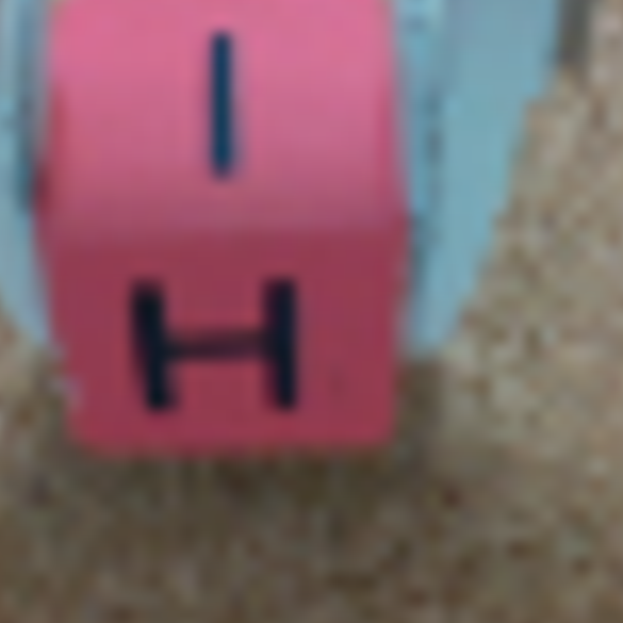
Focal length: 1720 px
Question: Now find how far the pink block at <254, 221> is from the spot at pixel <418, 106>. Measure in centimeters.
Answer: 2.3 centimeters

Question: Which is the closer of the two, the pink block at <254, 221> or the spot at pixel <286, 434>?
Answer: The pink block at <254, 221>

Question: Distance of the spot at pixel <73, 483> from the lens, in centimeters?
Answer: 19.6 centimeters

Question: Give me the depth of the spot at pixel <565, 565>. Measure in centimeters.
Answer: 19.4 centimeters

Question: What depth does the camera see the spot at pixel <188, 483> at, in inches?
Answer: 7.8 inches

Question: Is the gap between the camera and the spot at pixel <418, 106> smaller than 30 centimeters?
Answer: Yes

